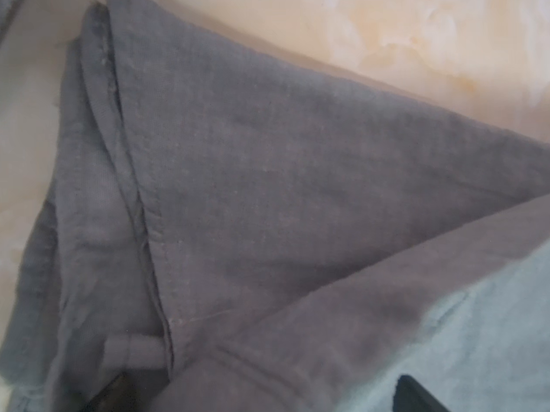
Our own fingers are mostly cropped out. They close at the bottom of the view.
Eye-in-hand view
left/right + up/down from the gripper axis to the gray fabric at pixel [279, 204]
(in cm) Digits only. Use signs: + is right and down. (0.8, -4.4)
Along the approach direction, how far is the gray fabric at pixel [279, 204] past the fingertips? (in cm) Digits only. 4.4
